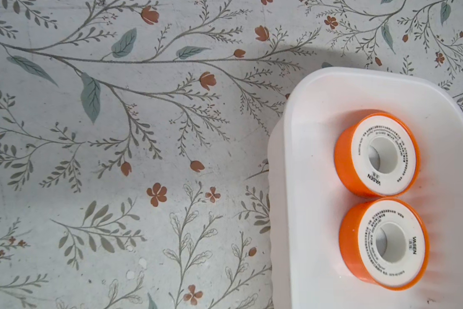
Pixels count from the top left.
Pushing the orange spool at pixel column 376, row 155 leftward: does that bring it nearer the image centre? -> Yes.
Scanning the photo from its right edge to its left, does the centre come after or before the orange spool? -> After.
